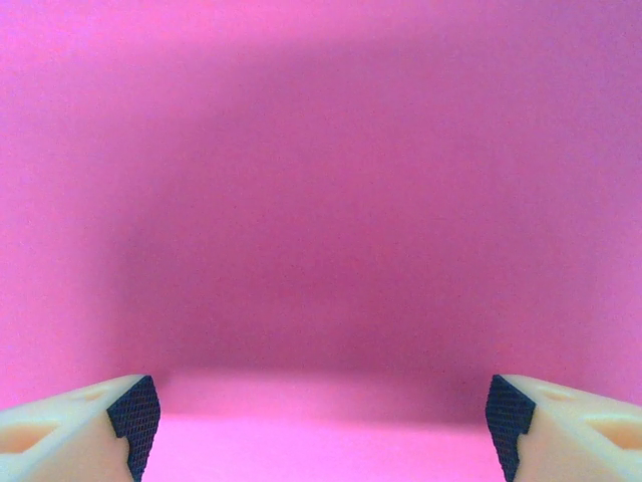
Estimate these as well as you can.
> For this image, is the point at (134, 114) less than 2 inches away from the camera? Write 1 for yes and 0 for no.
0
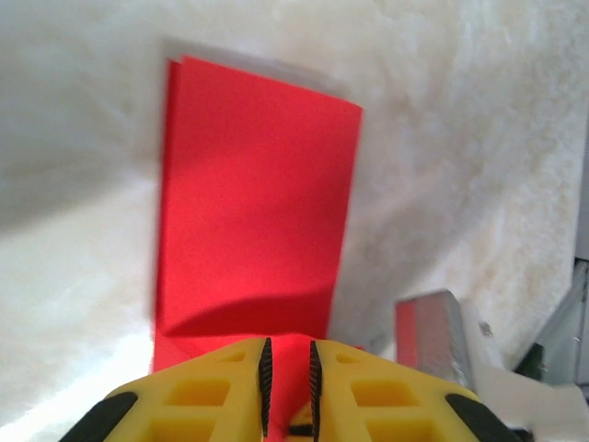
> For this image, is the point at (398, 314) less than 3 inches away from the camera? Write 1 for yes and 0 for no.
0
